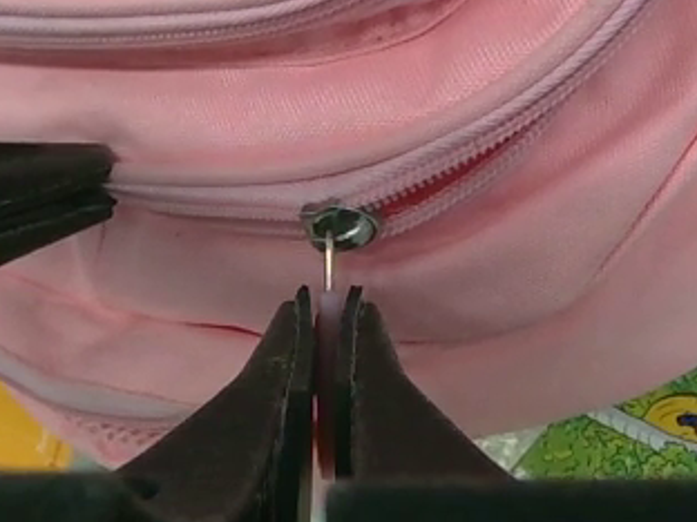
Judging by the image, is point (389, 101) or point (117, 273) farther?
point (117, 273)

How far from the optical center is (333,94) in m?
0.148

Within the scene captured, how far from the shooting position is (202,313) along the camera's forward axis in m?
0.183

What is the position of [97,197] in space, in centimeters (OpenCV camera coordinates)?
(-4.9, -1.3, 17.4)

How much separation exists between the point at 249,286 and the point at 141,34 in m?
0.052

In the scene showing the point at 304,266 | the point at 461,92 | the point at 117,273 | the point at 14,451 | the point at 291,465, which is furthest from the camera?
the point at 14,451

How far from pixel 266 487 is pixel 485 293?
88mm

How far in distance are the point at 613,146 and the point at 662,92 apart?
0.47 inches

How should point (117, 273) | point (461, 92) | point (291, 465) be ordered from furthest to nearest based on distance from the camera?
point (117, 273), point (461, 92), point (291, 465)

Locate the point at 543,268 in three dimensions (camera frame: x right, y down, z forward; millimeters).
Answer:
(34, 1, 154)

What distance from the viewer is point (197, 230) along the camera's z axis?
0.171 m

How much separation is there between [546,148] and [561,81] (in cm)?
1.9

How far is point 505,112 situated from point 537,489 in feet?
0.343

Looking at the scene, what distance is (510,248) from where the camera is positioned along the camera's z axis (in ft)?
0.502

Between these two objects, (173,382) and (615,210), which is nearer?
(615,210)

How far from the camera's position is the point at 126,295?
0.192 m

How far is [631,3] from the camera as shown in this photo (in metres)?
0.125

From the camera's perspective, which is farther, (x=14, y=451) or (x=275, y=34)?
(x=14, y=451)

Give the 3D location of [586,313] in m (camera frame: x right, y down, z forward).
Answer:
(0.047, 0.010, 0.171)

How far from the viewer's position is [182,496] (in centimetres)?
7.4

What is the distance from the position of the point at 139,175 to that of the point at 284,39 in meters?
0.040

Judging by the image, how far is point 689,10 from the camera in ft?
0.452

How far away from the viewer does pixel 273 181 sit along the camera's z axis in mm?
150
